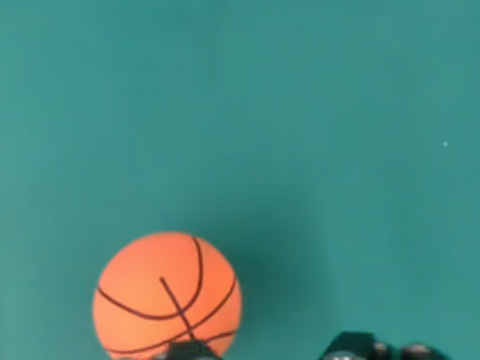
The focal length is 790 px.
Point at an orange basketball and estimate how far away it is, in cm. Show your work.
Position in the image: (166, 295)
Opposite edges: (94, 299), (240, 290)
Size in the image = √((240 − 94)² + (299 − 290)²) = 146 px
Physical size ≈ 5.9 cm
Distance from the camera = focal length × physical size ÷ size in the image = 790 × 5.9 ÷ 146 = 31.9 cm
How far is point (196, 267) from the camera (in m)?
0.32
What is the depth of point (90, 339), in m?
0.37
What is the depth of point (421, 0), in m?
0.36
